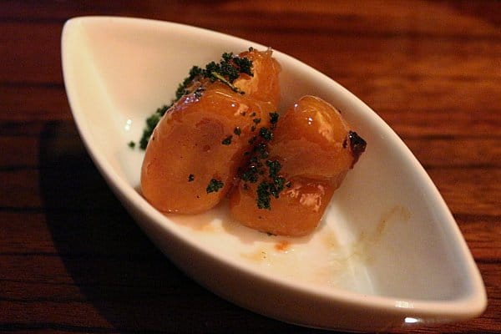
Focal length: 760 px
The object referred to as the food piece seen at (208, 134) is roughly 5.1 centimeters long.
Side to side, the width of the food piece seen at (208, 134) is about 2.4 centimeters.
